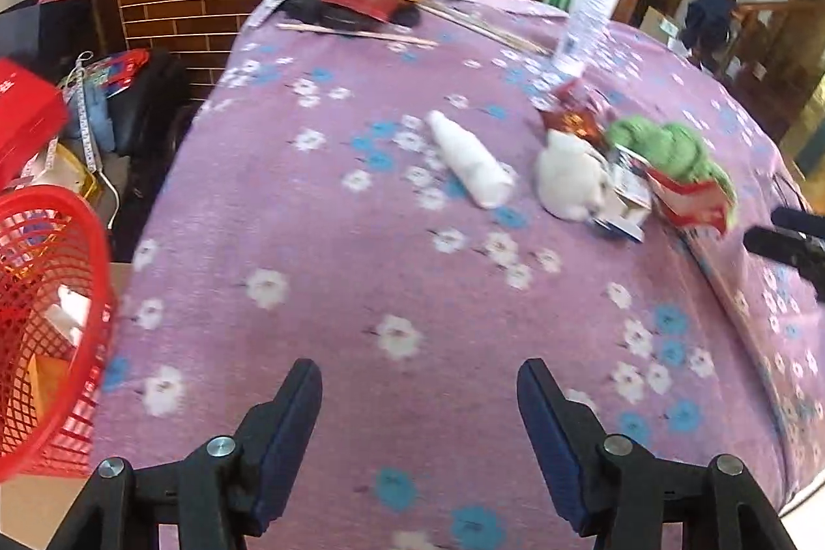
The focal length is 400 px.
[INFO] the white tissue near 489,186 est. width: 30 millimeters.
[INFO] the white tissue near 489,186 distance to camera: 268 millimeters.
